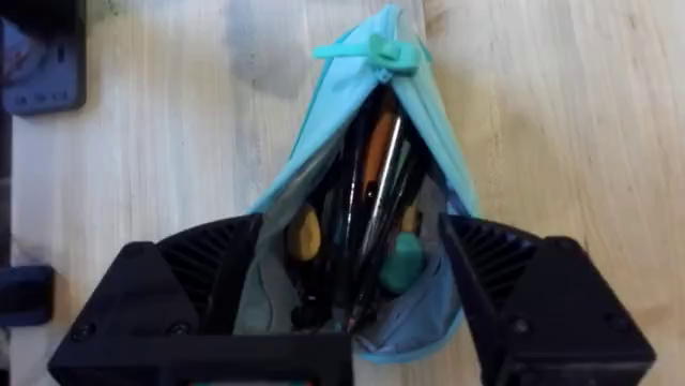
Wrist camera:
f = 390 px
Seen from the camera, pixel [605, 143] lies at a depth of 0.27 m.
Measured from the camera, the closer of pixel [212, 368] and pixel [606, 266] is pixel [212, 368].
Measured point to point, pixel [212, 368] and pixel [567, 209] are 0.26 m apart.
